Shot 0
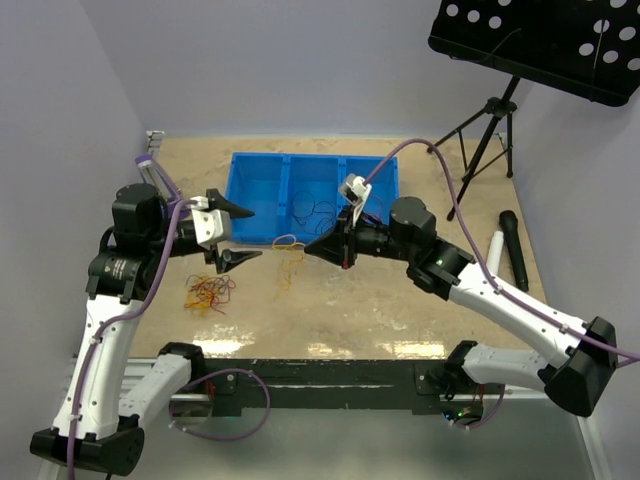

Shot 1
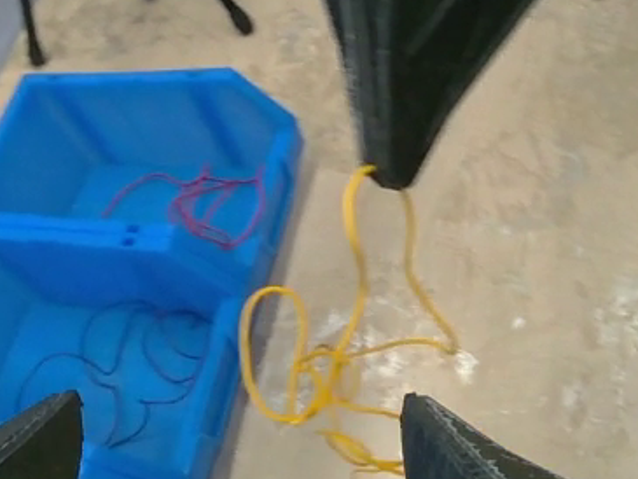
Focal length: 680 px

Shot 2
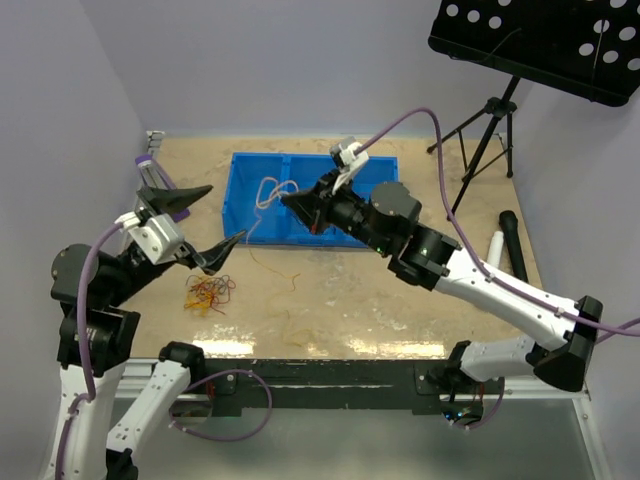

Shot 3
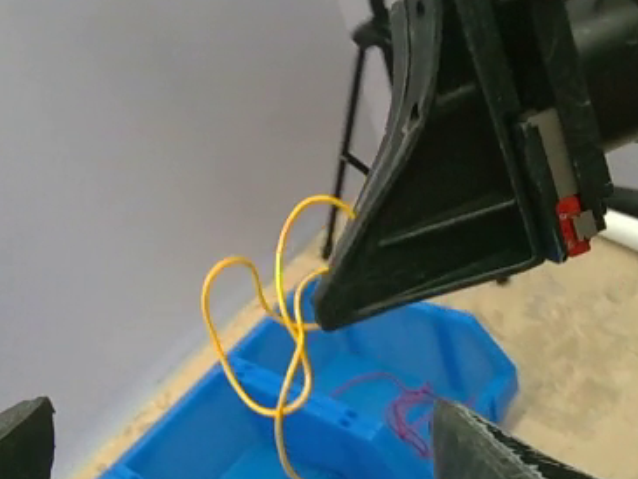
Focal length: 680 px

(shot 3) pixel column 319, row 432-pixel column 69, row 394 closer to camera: Pixel column 319, row 432
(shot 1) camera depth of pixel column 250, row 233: 20.0 in
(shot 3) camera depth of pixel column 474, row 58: 8.8 in
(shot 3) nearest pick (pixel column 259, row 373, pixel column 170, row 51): Pixel column 259, row 373
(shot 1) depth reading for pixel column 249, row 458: 18.5 in
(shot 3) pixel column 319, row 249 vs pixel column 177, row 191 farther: Pixel column 319, row 249
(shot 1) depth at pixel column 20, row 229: 19.3 in
